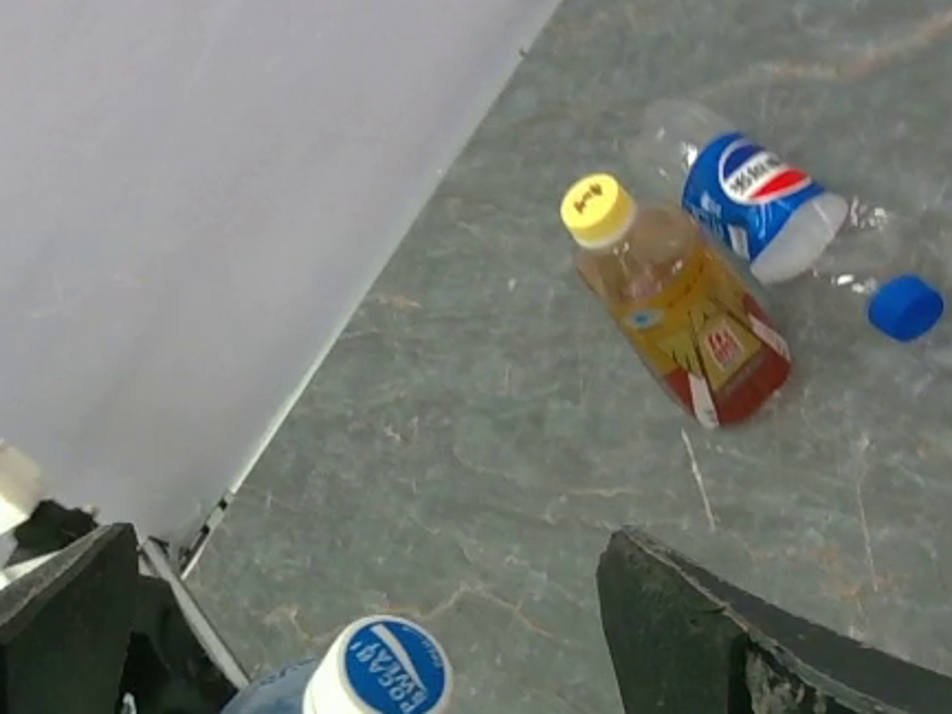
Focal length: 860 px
Answer false or true: in the wrist camera view, the gripper is to the left of the yellow cap seen at (599, 209). Format: JSON
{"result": "true"}
The gripper is over the yellow cap seen at (599, 209) and must go to the Pepsi bottle seen at (761, 209). Which way across the image should it move, right or left? Format: JSON
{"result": "right"}
To get the Pepsi bottle seen at (761, 209) closer to the gripper, should someone slide it right or left in the camera image? Format: JSON
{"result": "left"}
